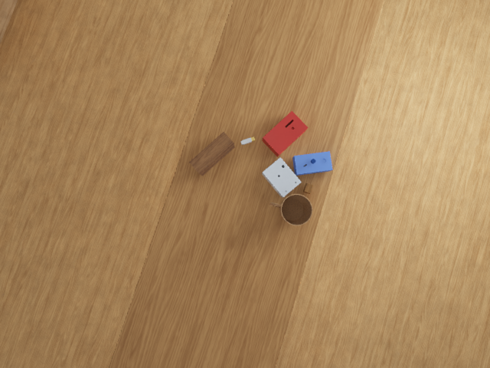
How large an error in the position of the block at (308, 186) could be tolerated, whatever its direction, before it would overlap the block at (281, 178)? about 2.2 cm
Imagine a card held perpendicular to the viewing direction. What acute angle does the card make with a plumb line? about 85 degrees
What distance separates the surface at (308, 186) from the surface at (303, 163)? about 7.9 cm
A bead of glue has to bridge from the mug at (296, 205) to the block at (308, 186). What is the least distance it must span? about 2.7 cm
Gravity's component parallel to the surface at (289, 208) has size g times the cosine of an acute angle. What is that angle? about 90 degrees
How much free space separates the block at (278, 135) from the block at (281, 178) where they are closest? about 1.0 cm
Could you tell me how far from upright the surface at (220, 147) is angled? about 89 degrees
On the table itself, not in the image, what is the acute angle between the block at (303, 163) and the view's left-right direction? about 7 degrees
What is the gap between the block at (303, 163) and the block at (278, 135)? about 3.7 cm
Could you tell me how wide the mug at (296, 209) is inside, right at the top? about 9.2 cm
